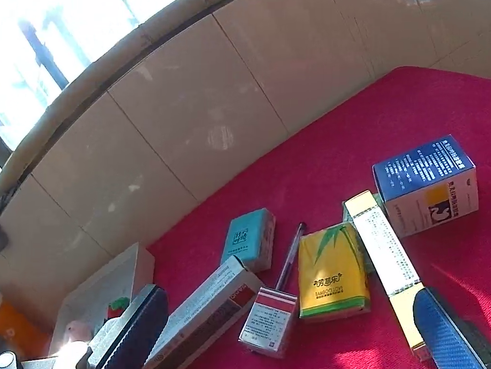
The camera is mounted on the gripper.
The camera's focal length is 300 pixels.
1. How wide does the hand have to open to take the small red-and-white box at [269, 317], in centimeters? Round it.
4 cm, roughly.
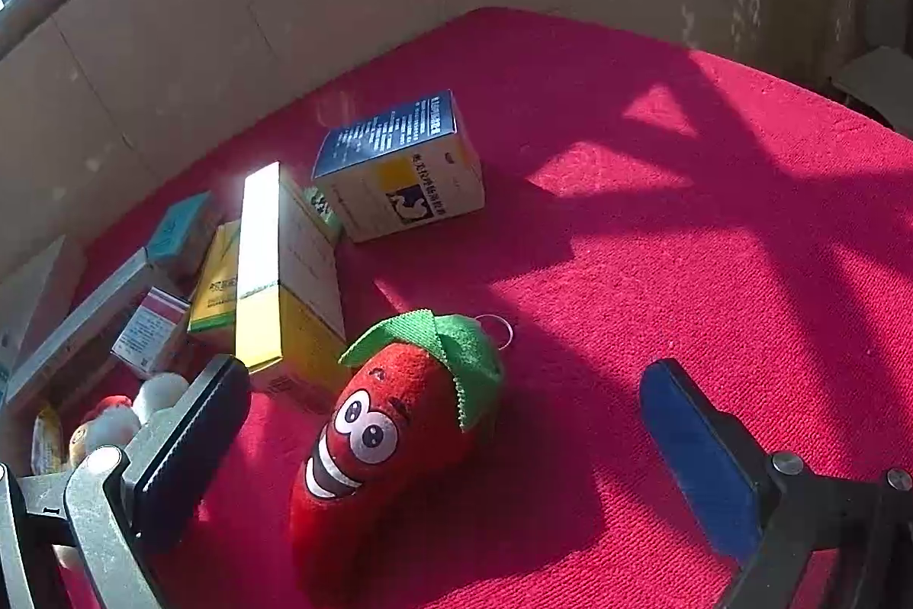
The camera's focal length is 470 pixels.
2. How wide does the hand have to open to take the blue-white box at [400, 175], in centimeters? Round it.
8 cm, roughly.
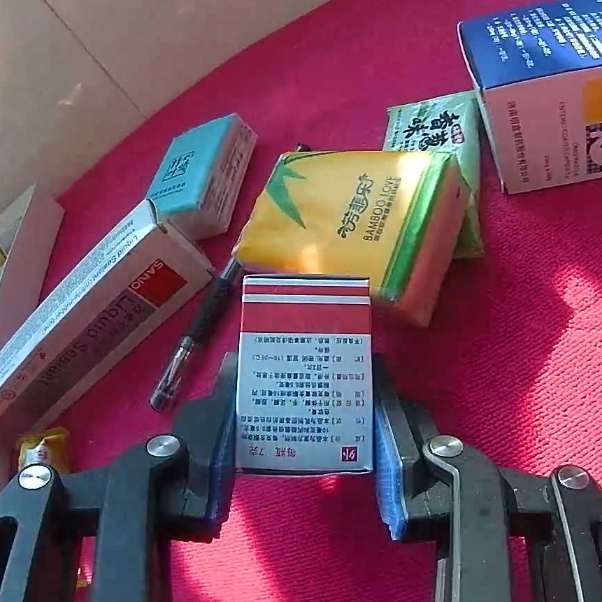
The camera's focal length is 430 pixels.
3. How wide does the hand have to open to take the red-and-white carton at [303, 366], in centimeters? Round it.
3 cm, roughly.
